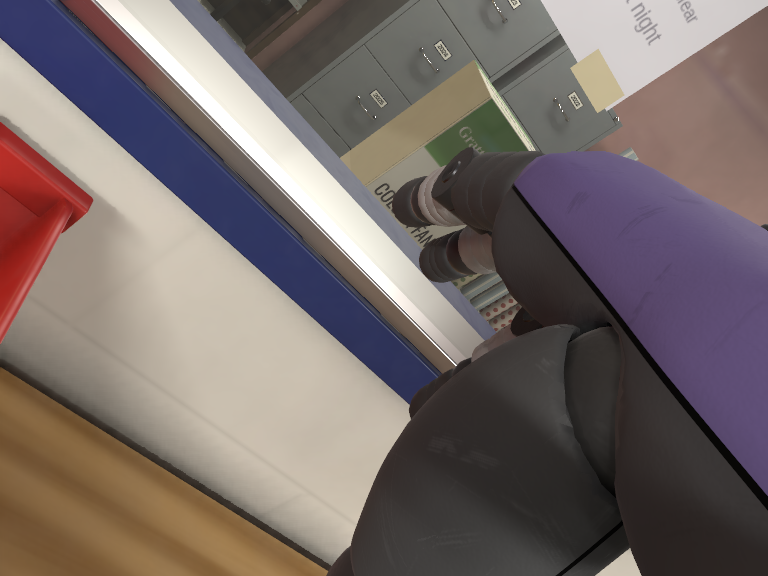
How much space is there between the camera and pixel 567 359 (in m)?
0.085

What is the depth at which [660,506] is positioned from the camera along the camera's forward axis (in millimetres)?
66

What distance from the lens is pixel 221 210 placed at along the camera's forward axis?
0.423 meters

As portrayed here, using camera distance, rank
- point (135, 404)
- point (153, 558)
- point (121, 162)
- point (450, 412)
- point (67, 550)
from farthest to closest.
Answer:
point (135, 404) > point (153, 558) > point (67, 550) > point (121, 162) > point (450, 412)

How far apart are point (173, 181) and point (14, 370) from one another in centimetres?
20.9

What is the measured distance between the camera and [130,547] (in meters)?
0.483

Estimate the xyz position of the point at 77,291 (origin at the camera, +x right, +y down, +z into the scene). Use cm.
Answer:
(-20.2, 0.2, 46.5)

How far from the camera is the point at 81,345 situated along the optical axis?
49.3 cm

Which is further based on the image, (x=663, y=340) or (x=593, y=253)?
(x=593, y=253)

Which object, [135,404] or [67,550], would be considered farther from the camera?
[135,404]

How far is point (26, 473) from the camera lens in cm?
44.7

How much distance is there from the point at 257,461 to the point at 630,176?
52.0cm

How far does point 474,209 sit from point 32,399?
0.426 m

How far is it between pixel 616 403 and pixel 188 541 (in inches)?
20.29

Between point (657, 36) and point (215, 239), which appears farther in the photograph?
point (215, 239)

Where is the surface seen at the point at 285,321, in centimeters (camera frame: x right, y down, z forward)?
(-6.9, 2.3, 49.2)

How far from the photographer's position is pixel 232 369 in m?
0.516

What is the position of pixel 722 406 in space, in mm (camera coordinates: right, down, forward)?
(30, 11, 63)

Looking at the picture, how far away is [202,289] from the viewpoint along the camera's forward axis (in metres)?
0.470

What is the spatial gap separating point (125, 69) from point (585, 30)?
0.250 m

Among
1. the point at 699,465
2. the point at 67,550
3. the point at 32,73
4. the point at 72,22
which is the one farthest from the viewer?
the point at 67,550

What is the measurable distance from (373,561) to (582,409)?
35 millimetres

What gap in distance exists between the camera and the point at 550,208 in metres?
0.110
